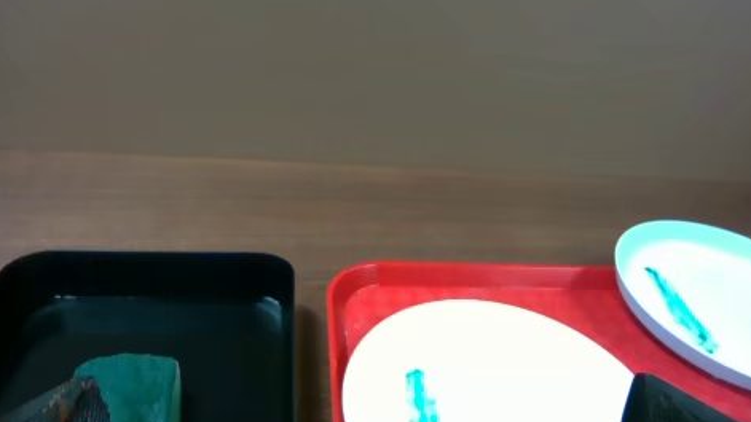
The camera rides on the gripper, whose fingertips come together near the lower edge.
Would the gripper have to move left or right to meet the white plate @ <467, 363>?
right
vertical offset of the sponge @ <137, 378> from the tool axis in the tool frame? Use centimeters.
down: 12.1 centimeters
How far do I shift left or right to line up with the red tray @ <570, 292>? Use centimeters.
right: 16.6 centimeters
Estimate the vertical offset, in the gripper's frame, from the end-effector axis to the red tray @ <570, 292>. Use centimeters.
down: 16.8 centimeters
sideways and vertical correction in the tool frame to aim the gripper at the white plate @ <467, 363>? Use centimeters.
right: 6.6 centimeters; down: 16.1 centimeters
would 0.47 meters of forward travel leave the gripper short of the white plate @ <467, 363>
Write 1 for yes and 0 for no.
0
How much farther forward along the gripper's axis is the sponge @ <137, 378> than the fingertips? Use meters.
~0.135 meters
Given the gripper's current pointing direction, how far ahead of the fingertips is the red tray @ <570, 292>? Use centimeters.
~28.7 centimeters
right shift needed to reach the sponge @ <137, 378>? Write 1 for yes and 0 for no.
0
